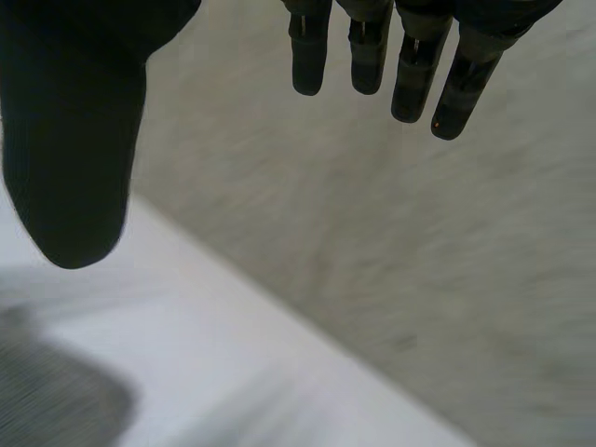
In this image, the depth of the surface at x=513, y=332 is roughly 52.1 centimetres.
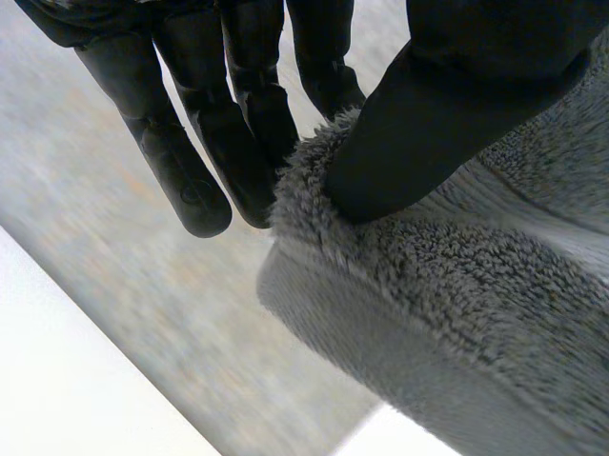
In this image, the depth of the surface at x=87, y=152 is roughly 67.9 centimetres.
